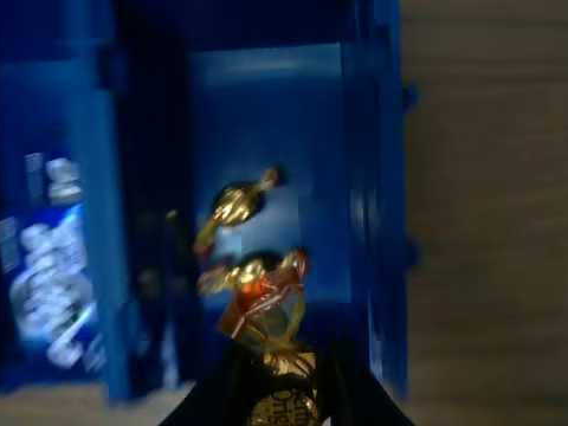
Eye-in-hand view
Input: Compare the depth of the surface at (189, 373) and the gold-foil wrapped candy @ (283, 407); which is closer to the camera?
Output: The gold-foil wrapped candy @ (283, 407).
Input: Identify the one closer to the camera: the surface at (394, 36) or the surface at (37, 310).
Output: The surface at (394, 36).
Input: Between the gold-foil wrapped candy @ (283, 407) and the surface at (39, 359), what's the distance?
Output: 13.3 centimetres.
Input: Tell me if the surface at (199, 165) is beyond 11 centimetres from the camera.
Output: Yep.
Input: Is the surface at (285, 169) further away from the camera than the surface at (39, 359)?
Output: Yep.
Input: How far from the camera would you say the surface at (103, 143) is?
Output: 12.4 centimetres.
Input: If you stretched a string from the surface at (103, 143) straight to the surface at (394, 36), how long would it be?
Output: 9.7 centimetres.
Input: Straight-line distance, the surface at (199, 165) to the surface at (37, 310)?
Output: 9.6 centimetres.
